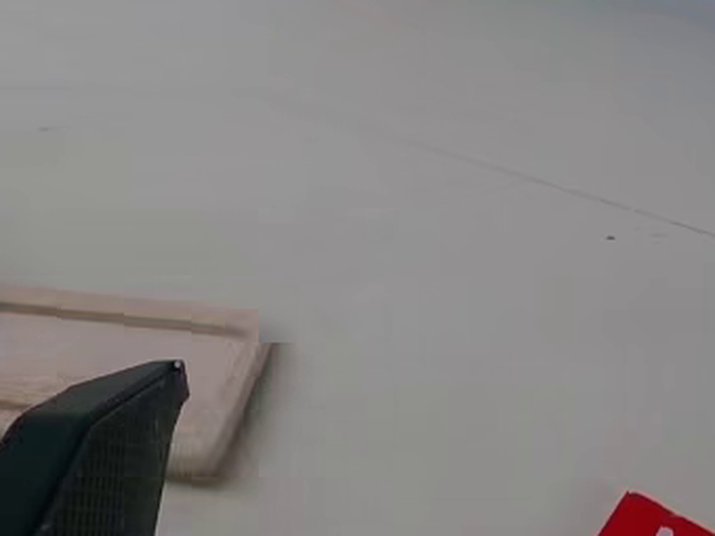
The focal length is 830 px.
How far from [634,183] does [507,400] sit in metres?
0.129

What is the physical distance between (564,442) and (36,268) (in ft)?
0.611

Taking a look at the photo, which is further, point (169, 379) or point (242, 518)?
point (242, 518)

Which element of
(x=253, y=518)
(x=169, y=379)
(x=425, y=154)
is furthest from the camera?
(x=425, y=154)

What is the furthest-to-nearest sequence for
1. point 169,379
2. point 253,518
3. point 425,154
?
point 425,154 → point 253,518 → point 169,379

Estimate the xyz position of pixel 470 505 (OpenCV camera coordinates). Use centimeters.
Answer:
(2.9, 6.2, 21.3)

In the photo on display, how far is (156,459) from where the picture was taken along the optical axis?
0.305 feet

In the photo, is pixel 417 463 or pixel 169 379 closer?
pixel 169 379

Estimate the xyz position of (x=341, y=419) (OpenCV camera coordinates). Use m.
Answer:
(-0.004, 0.044, 0.237)

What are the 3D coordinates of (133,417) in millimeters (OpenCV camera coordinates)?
(-23, 16, 86)

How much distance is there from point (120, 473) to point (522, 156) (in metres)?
0.285

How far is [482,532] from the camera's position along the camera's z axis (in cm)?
20.6

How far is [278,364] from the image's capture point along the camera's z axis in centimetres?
25.3

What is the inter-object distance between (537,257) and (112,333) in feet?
0.478

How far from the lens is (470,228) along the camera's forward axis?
30.6cm

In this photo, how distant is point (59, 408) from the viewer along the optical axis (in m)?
0.082

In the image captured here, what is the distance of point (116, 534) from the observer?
7.9 cm

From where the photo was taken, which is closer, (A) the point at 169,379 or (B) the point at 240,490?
(A) the point at 169,379

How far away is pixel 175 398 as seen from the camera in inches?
3.98

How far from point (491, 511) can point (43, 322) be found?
154 millimetres

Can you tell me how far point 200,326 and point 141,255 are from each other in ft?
0.162

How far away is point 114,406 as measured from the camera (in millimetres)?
82

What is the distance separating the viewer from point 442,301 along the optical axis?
274 millimetres
